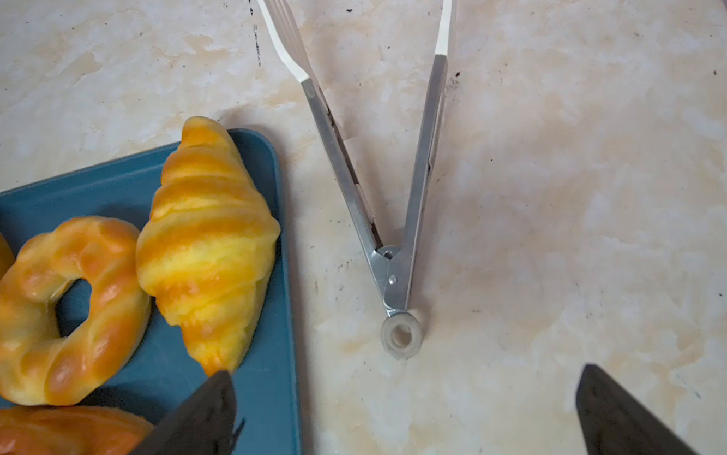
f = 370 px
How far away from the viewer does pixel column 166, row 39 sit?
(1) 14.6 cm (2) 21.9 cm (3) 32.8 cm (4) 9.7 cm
3
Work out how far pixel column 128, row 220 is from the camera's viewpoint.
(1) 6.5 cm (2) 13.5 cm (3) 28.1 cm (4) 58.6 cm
3
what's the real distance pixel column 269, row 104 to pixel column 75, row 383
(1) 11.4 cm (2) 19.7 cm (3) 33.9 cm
2
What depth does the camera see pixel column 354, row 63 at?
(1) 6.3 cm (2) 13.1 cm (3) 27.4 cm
3
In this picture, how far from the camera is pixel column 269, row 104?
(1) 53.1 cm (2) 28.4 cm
2
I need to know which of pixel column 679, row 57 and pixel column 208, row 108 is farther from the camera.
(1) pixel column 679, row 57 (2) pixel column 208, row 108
2
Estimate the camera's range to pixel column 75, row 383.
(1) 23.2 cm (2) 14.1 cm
1
